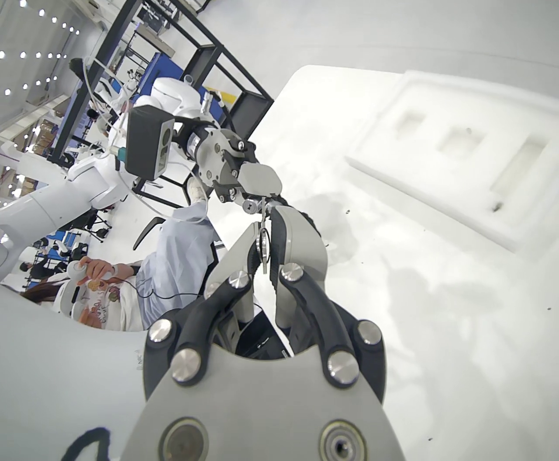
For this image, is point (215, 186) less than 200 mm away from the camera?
nope

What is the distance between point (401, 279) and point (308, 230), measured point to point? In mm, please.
318

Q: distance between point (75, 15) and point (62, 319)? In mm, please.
6874

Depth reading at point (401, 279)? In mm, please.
337

